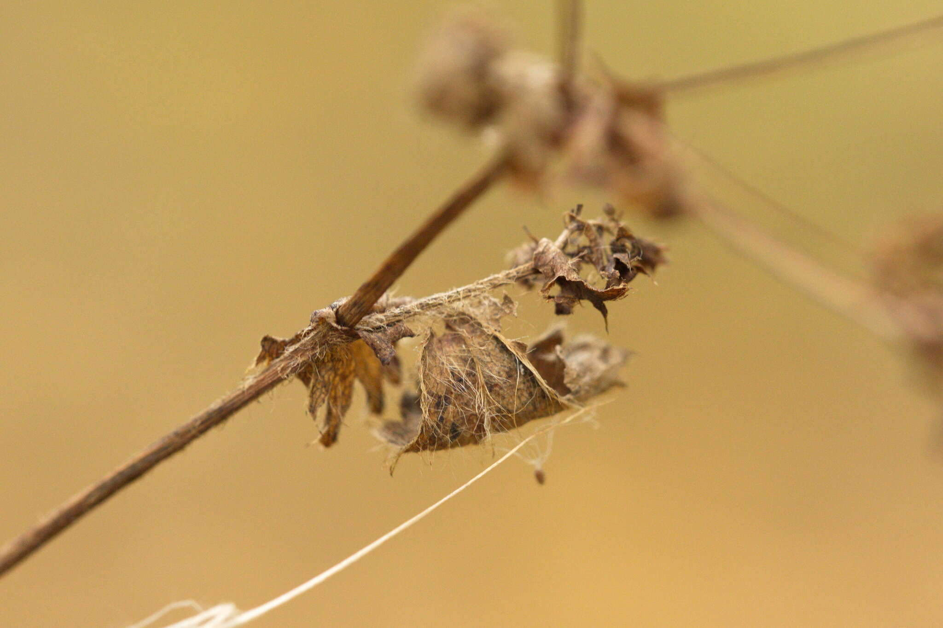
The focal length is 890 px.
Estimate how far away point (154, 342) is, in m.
0.110
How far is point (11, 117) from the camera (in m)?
0.116
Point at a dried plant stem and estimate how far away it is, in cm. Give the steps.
Location: (798, 268)
Edges: (689, 200), (901, 338)
Size in pixels = sqrt((901 - 689)^2 + (338 - 200)^2) = 253 px
Actual size: about 2.4 cm
Distance = focal length * actual size / size in pixels = 890 * 2.4 / 253 = 8.4 cm
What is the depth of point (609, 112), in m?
0.084
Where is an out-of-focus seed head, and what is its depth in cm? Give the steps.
Location: (462, 72)
Edges: (455, 123), (470, 14)
Size in pixels = sqrt((470 - 455)^2 + (123 - 14)^2) = 110 px
Actual size: about 1.0 cm
Distance = focal length * actual size / size in pixels = 890 * 1.0 / 110 = 8.1 cm
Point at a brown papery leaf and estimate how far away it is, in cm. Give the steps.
Location: (496, 383)
Edges: (379, 429), (626, 351)
Size in pixels = sqrt((626 - 379)^2 + (429 - 351)^2) = 259 px
Actual size: about 1.6 cm
Distance = focal length * actual size / size in pixels = 890 * 1.6 / 259 = 5.5 cm
